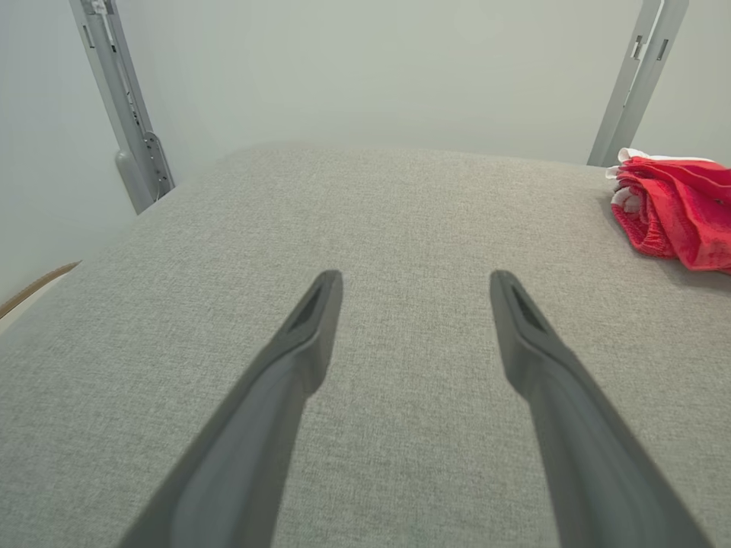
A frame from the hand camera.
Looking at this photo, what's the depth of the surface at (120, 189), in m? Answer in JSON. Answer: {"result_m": 0.767}
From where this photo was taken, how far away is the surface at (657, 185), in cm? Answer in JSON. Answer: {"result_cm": 26.9}
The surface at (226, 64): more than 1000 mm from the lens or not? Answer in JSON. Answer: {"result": false}
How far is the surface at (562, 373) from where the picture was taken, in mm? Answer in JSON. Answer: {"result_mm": 70}
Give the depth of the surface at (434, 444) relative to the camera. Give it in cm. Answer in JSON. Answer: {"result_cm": 18.8}
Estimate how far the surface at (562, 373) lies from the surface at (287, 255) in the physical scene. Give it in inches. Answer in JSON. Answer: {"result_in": 9.7}
